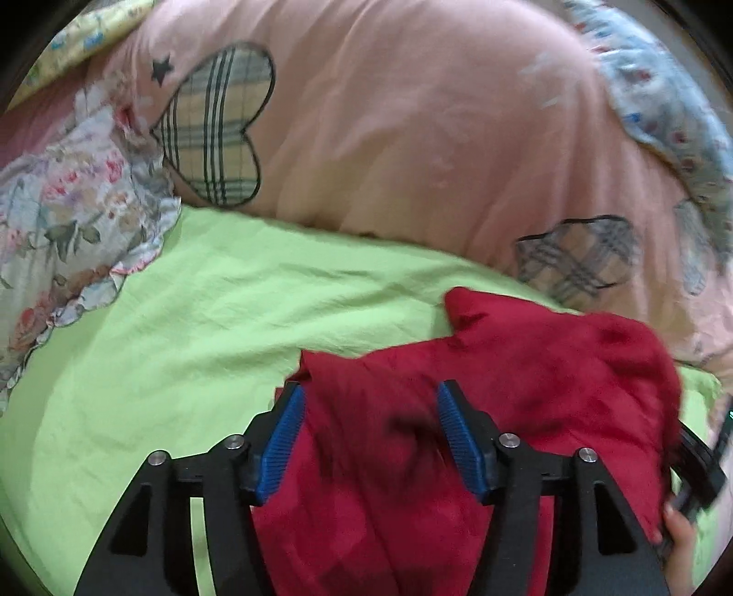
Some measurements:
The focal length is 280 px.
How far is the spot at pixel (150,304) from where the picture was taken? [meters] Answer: 0.240 m.
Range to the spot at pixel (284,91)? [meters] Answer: 0.203 m.
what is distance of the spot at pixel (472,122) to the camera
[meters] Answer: 0.186 m.
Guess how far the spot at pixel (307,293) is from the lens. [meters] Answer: 0.276 m.
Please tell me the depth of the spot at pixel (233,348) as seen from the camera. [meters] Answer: 0.234 m.
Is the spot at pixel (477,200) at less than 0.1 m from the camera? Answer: No.
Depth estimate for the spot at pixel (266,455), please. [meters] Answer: 0.071 m.
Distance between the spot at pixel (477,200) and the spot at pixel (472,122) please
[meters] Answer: 0.075 m.
